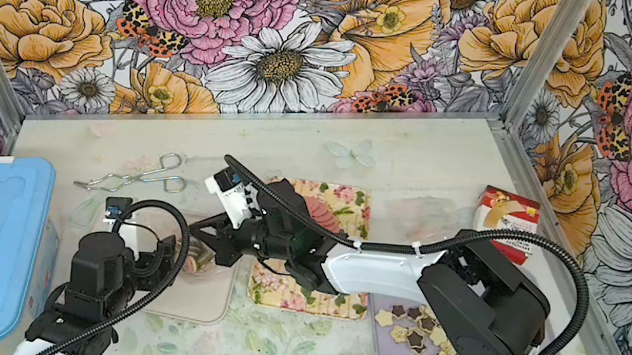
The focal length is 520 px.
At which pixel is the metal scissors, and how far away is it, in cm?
(173, 184), 112.2 cm
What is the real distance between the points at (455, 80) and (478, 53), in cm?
7.9
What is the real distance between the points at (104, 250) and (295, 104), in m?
0.74
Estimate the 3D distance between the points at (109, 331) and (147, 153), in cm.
57.1
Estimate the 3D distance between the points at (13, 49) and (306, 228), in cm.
78.2
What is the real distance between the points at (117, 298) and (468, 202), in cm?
75.0
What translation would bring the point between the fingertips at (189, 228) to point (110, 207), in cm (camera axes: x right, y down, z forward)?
-9.3, -4.9, -15.9
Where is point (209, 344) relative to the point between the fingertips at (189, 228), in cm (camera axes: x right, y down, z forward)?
3.2, 19.9, 1.2
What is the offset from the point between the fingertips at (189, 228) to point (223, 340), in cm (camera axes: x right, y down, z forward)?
5.6, 19.4, 1.4
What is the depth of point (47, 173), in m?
0.91
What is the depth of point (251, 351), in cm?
88.9
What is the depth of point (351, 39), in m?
1.12
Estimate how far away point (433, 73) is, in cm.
119.5
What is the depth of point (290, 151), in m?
1.19
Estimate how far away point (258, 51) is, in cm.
114.8
